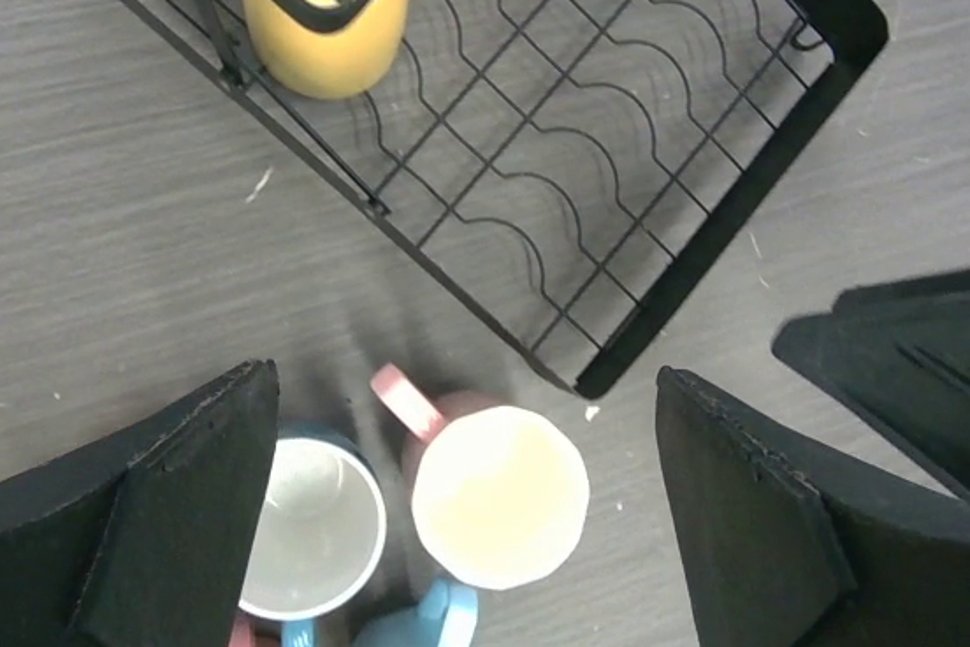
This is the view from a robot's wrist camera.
With y measured downward from the top of the image, whose center has the lower y number, the yellow cup near (336,64) or the pink cup near (496,468)? the yellow cup
To tow the dish rack near (645,36) closer to the centre of the photo, which side of it should the rope be tied to, left or right? left
If the gripper slid straight sideways into the yellow cup near (336,64), which side of the yellow cup near (336,64), as the camera sees it, would take the hit, left or right? right
If the pink cup near (496,468) were turned to face away from the yellow cup near (336,64), which way would it face in the image, left or right? right
